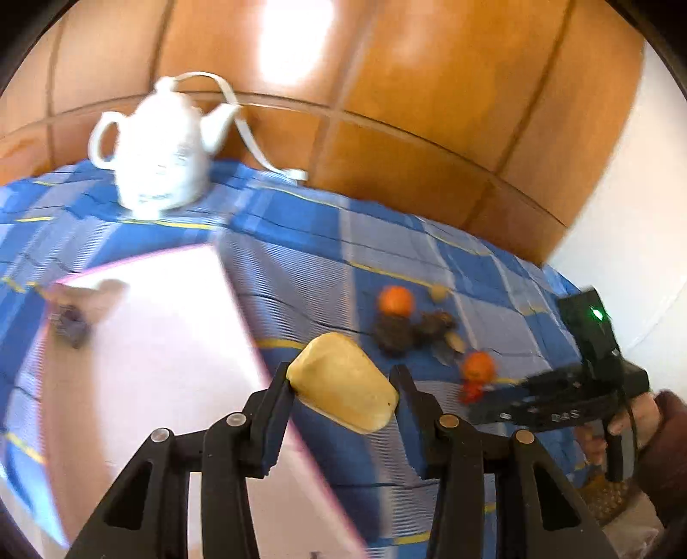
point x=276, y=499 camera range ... 14 cm.
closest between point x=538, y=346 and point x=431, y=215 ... Point x=538, y=346.
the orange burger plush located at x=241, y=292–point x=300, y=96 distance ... Not in view.
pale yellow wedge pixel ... x=341, y=387
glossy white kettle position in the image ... x=159, y=151
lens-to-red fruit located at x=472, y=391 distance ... 24 cm.
